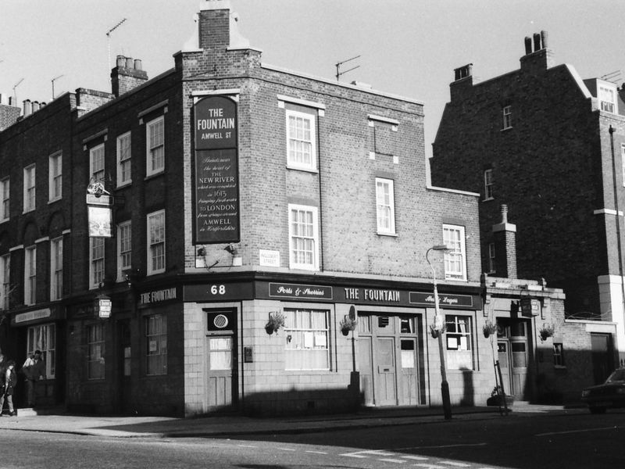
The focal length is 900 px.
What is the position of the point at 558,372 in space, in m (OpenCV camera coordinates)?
(9.75, 5.47, 35.91)

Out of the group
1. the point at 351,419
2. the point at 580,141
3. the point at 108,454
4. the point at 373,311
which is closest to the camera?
the point at 108,454

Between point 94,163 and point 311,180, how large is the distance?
8.95 meters

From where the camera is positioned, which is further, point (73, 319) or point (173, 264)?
point (73, 319)

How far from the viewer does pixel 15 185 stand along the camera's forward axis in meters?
38.5

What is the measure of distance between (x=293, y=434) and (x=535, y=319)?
1658 cm

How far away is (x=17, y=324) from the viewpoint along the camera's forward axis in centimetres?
3706

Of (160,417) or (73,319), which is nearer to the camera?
(160,417)

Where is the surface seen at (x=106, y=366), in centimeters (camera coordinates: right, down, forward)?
(-706, 454, 3105)

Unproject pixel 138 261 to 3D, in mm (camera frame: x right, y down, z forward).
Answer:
(-5805, 900, 30219)

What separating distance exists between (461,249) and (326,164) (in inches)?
279

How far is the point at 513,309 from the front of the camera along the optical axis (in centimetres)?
3491

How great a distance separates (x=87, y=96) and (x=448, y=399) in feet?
61.0

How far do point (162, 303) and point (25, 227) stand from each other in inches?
473

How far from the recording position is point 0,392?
3275cm

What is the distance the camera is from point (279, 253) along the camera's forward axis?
28141 mm

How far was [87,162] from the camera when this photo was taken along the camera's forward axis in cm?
3356

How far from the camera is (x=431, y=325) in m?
31.5

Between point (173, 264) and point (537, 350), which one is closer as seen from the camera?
point (173, 264)

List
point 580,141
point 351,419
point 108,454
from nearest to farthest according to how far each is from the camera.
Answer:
point 108,454 < point 351,419 < point 580,141

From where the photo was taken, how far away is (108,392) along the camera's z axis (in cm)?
3072

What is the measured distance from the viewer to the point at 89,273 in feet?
108

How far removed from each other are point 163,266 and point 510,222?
19610 mm
